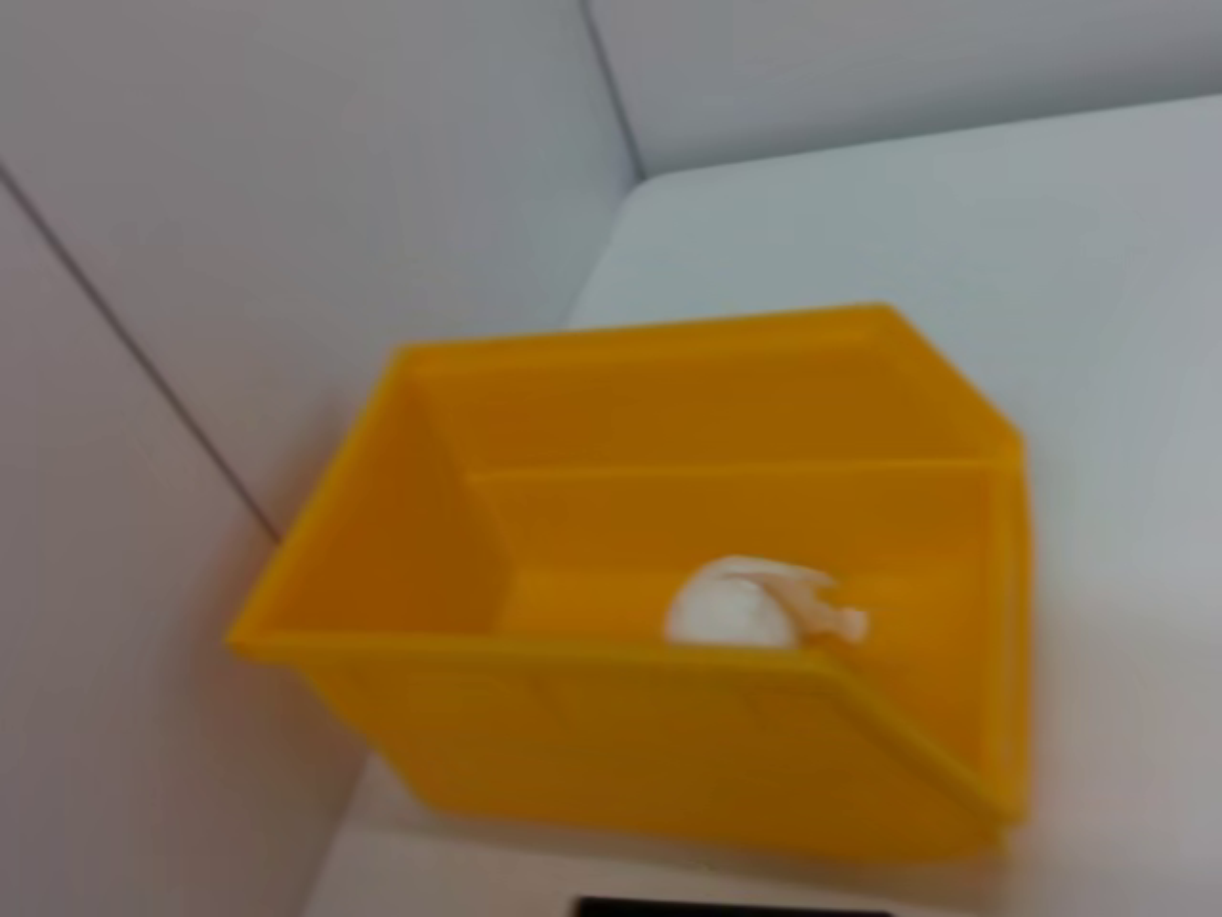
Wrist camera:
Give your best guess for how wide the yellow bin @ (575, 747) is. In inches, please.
6.4 inches
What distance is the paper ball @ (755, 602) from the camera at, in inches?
15.1 inches
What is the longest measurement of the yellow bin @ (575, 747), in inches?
9.1 inches
